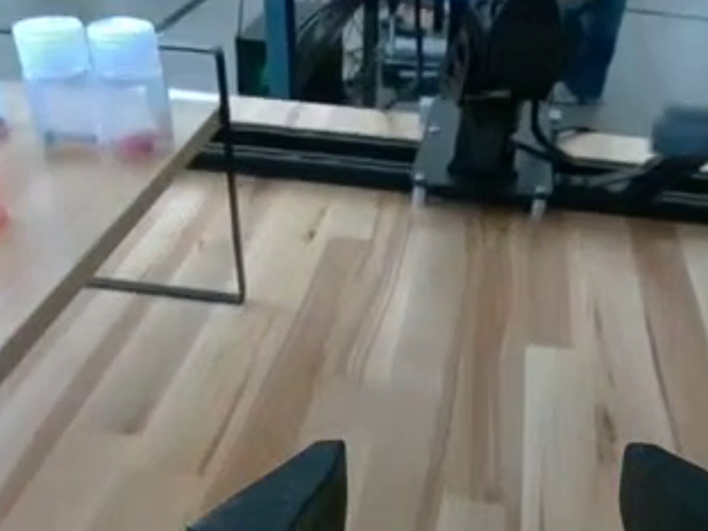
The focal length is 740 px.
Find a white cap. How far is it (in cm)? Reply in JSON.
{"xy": [51, 39], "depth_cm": 35.1}
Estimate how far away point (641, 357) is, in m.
0.518
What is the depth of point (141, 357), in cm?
48.5
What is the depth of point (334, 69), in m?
2.343
